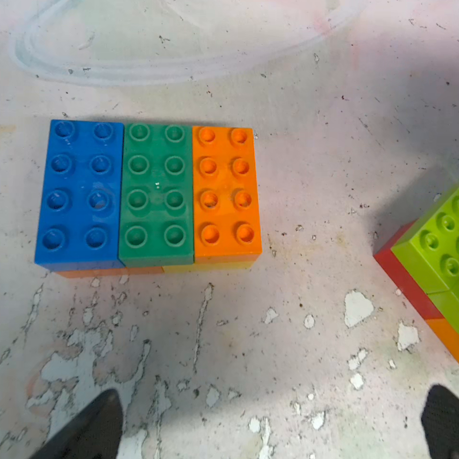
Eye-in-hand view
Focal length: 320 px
Am I to the right of the green brick located at column 157, row 214, meaning I should slide left? Format: JSON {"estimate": true}
Please report the left/right offset of the orange top brick located at column 228, row 228 from the gripper. (Unit: inches) Format: JSON Positive means right. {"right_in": -0.9}
How far does the arm still need to advance before the fingertips are even with the orange top brick located at column 228, row 228 in inches? Format: JSON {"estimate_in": 2.8}
how far is the green brick located at column 157, row 214 in front of gripper along the direction its pointing
(Unit: inches) Format: JSON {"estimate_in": 2.7}
